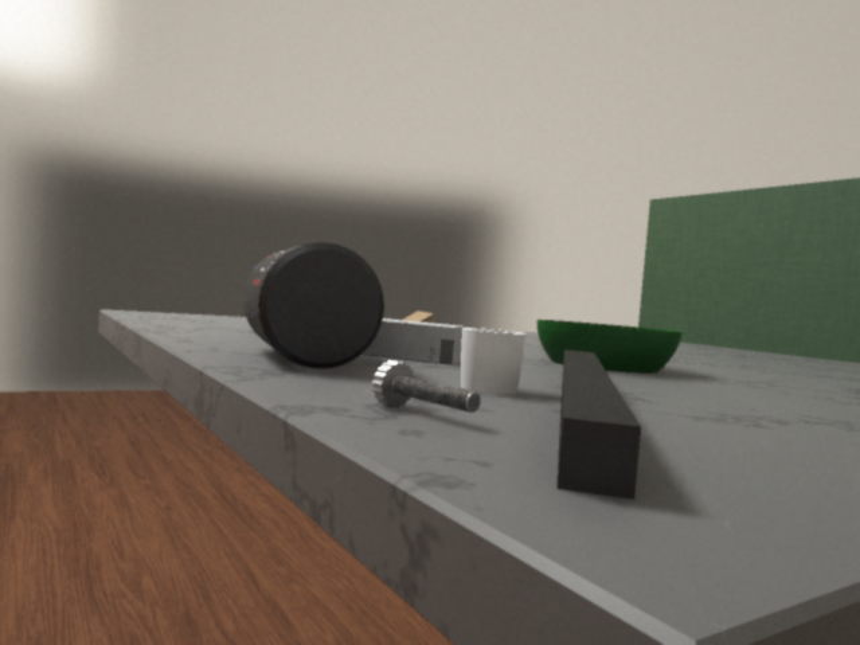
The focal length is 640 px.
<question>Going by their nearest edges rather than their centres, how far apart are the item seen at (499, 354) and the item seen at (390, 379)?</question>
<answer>Around 6.6 cm.</answer>
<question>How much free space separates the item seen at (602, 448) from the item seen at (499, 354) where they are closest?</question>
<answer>Around 2.2 cm.</answer>
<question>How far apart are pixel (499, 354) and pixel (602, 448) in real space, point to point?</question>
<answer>Around 16.8 cm.</answer>
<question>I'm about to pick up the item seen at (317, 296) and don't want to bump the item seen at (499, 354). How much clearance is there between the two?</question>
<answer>Around 5.8 cm.</answer>
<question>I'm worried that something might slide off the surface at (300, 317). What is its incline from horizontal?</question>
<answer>Around 90°.</answer>
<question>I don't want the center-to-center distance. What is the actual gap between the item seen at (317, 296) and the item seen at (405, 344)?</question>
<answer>Around 1.2 cm.</answer>
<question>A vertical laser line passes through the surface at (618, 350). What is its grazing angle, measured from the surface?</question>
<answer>Around 24°.</answer>
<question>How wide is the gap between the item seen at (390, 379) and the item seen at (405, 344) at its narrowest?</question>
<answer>Around 18.3 cm.</answer>
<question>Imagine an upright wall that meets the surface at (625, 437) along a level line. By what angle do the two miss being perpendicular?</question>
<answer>Around 90°.</answer>
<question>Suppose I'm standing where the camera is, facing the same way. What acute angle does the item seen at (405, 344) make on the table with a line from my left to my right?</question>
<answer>Around 19°.</answer>
